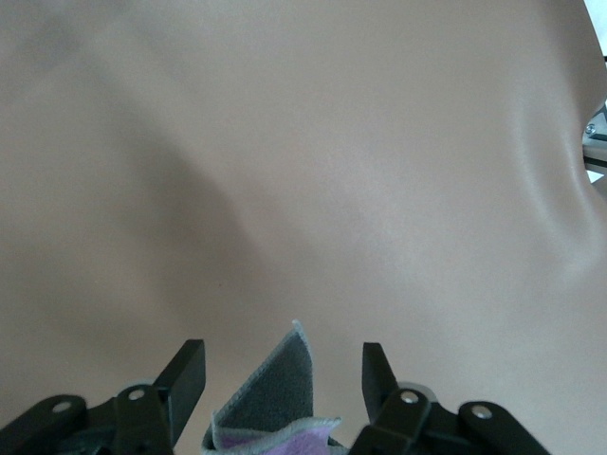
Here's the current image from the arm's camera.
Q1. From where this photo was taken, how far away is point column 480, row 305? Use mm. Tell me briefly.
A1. The camera sees point column 480, row 305 at a depth of 511 mm.

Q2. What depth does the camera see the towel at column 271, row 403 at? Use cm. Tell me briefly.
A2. In this image, the depth of the towel at column 271, row 403 is roughly 18.5 cm.

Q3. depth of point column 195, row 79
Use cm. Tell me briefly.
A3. Point column 195, row 79 has a depth from the camera of 37.1 cm.

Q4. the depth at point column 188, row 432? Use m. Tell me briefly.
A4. Point column 188, row 432 appears at a camera distance of 0.538 m.

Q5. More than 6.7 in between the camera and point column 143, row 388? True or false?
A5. false

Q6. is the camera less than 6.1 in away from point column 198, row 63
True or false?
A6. false

